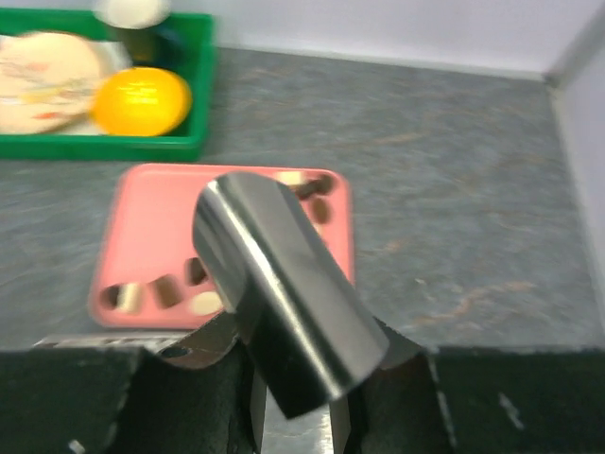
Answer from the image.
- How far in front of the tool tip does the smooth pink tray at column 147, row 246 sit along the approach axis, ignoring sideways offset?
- 20.6 cm
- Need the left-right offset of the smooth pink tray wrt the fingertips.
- 19.1 cm left
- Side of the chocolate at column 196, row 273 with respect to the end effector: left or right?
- left
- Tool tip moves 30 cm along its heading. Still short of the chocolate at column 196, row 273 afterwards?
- no
